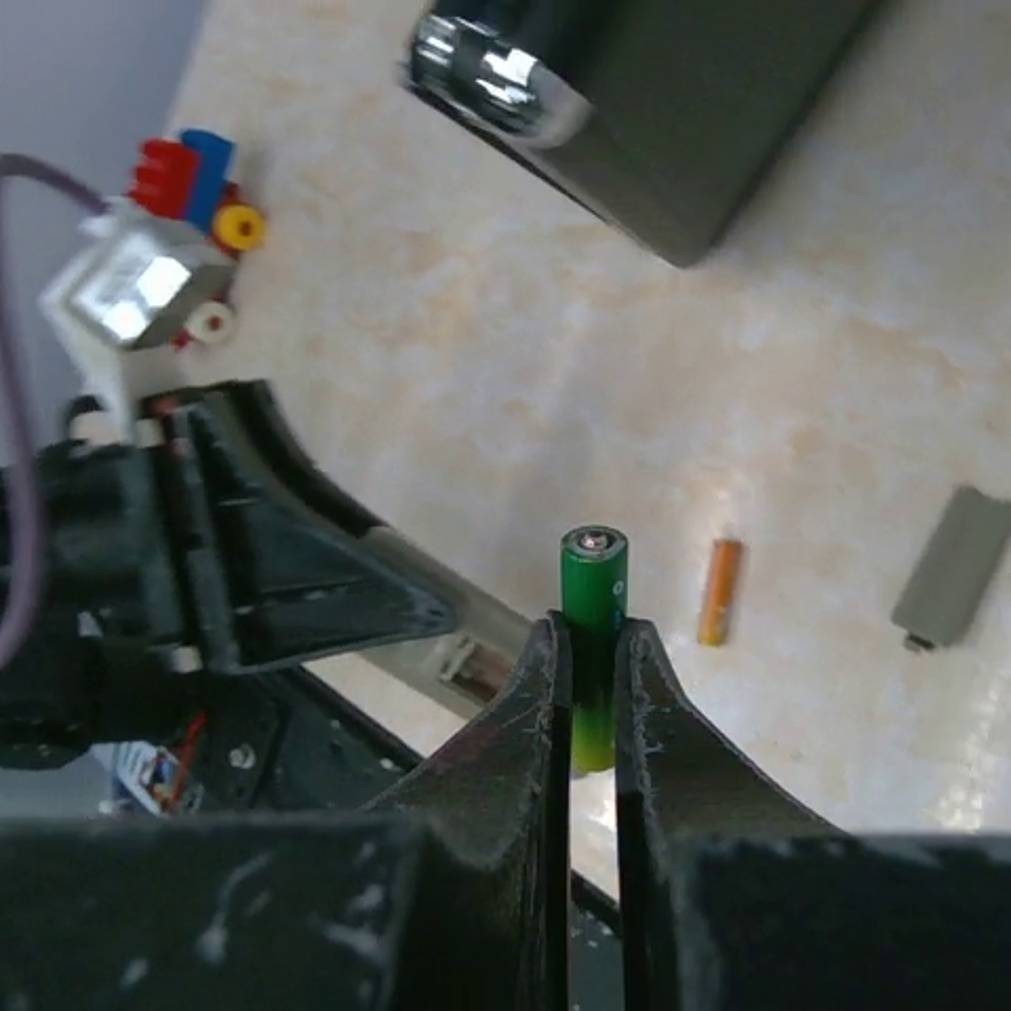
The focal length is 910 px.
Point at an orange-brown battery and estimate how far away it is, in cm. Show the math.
Location: (727, 548)
Opposite edges: (710, 646), (728, 540)
Span in the image = sqrt((728 - 710)^2 + (646 - 540)^2) = 108 px
Actual span: about 4.4 cm
Distance from the camera = focal length * actual span / span in the image = 910 * 4.4 / 108 = 37.1 cm
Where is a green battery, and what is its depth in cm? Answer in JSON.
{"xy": [597, 546], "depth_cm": 13.8}
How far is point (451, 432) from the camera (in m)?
0.476
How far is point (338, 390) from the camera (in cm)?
53.2
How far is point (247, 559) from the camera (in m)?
0.325
